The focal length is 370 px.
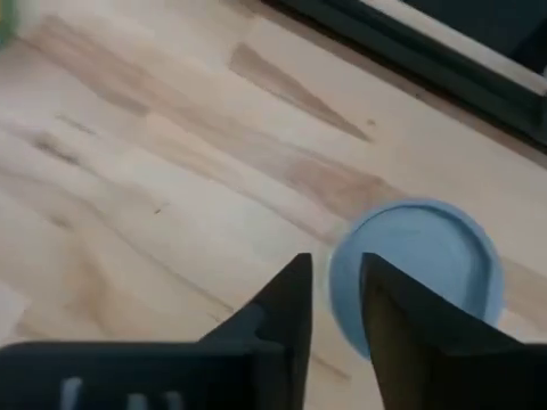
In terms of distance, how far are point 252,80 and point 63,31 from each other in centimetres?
12.7

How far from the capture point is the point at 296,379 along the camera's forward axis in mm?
76

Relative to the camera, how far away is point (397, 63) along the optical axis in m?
0.218

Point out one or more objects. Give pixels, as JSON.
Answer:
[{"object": "blue-topped can", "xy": [432, 248]}]

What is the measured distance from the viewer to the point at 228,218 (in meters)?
0.222

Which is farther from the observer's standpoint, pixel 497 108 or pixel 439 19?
pixel 439 19

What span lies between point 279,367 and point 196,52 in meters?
0.226

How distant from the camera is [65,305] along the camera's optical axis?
223 millimetres

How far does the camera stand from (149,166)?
230mm

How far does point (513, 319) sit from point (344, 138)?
0.473ft

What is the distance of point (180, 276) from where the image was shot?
22.0 centimetres

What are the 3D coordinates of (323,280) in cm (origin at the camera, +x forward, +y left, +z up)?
(21.3, -2.9, -4.4)

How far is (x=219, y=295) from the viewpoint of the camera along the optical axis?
0.710ft

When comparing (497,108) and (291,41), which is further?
(291,41)

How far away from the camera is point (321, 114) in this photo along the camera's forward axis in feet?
0.741

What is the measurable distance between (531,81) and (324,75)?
0.406 ft

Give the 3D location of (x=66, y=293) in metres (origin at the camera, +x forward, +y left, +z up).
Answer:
(0.224, 0.120, -0.052)

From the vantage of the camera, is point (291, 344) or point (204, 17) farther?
point (204, 17)
